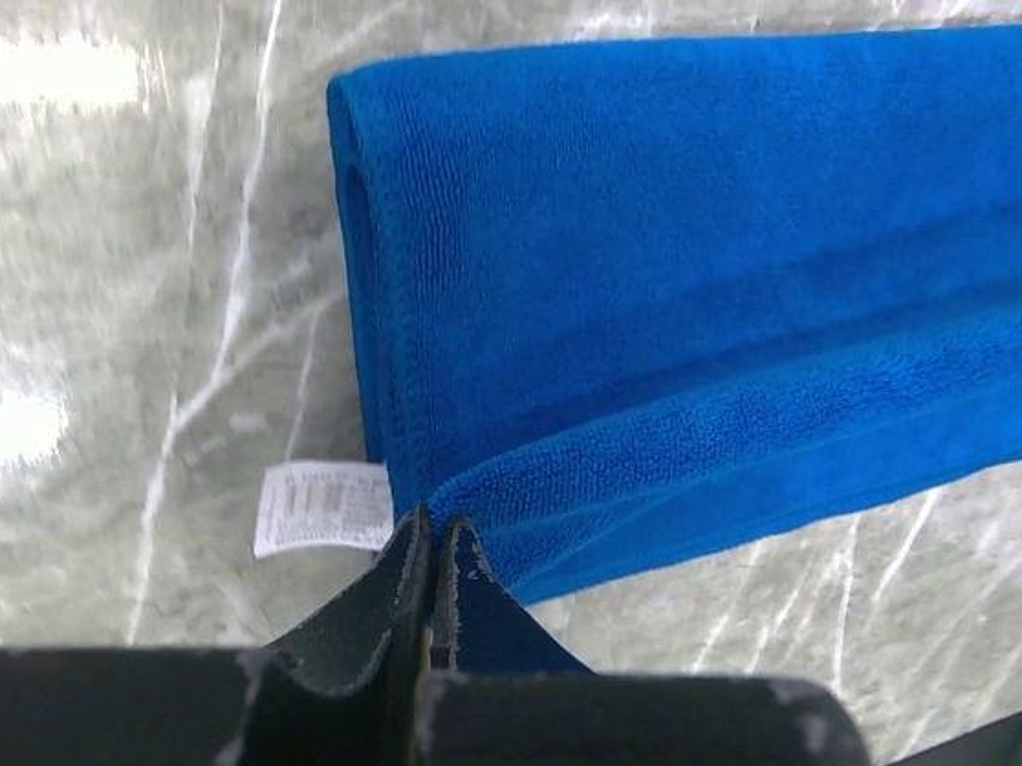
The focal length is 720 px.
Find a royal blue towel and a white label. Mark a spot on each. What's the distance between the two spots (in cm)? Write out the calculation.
Royal blue towel: at (695, 297), depth ~ 18.3 cm
White label: at (315, 503), depth ~ 19.3 cm
Offset in the image plane ~ 11.2 cm
Depth offset = 19.3 - 18.3 = 1.0 cm
Total distance = sqrt(offset in the image plane**2 + depth offset**2) = sqrt(11.2**2 + 1.0**2) = 11.2 cm
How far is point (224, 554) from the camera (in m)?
0.19
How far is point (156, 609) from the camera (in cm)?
18.6
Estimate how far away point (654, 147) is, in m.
0.17
